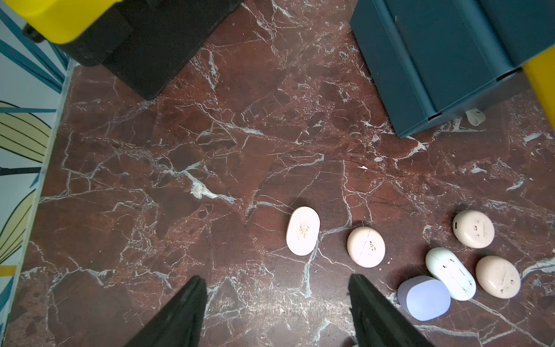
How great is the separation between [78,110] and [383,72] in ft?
1.535

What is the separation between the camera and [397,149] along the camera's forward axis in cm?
30.4

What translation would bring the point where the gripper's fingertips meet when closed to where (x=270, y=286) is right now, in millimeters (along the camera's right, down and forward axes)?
(-9, 96, 171)

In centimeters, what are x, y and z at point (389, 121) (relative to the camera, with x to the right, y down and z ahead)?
(18.0, -7.7, 31.1)

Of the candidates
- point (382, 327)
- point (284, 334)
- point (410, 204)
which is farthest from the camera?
point (410, 204)

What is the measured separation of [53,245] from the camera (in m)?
0.266

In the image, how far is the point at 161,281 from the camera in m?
0.263

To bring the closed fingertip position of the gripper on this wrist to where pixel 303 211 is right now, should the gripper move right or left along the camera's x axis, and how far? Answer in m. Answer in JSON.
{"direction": "right", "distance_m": 0.035}

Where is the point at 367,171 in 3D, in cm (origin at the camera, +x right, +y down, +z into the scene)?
(13.8, -0.1, 29.7)

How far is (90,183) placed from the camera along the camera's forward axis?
0.282 m

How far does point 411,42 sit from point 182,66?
322 mm

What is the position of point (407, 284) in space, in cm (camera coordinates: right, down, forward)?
(17.4, 14.1, 25.9)

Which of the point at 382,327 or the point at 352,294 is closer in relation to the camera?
the point at 382,327

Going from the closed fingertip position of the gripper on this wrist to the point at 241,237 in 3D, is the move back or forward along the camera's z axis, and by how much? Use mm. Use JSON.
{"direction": "forward", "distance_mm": 180}

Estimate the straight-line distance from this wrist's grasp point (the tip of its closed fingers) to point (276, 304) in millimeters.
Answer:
204

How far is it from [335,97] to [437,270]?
0.888 feet

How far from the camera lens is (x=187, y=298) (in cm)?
7.7

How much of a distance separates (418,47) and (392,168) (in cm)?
15.0

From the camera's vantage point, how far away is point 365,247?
258 mm

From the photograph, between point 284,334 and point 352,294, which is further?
point 284,334

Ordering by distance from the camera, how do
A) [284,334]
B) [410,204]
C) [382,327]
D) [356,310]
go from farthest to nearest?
[410,204], [284,334], [356,310], [382,327]

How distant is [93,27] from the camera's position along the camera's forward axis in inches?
7.04

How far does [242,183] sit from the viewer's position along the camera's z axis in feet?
0.946

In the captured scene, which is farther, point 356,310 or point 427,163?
point 427,163

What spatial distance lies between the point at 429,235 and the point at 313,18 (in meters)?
0.379

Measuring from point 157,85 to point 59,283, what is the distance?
0.286 metres

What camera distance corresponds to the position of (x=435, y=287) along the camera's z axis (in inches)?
9.85
